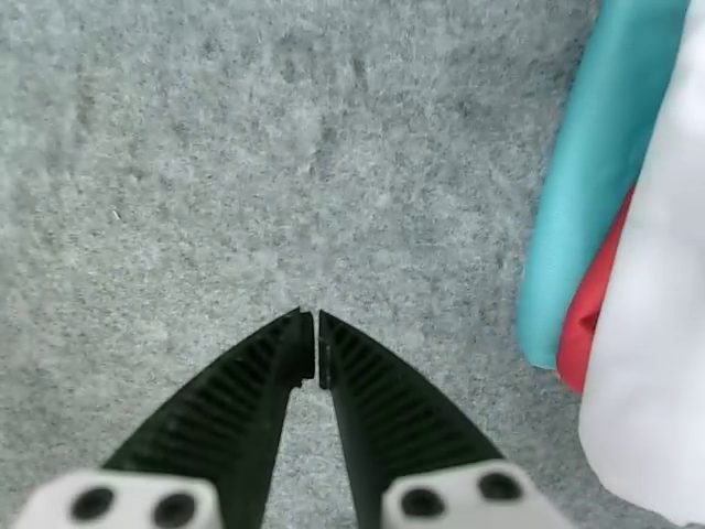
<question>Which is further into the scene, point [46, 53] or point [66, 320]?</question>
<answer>point [66, 320]</answer>
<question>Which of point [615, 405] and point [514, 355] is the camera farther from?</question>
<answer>point [514, 355]</answer>
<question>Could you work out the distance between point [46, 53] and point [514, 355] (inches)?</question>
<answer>around 8.3 in</answer>
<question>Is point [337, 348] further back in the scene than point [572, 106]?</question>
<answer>no</answer>
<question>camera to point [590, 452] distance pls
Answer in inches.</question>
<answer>around 6.2 in</answer>
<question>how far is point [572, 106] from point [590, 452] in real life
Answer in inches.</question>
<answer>around 4.3 in</answer>
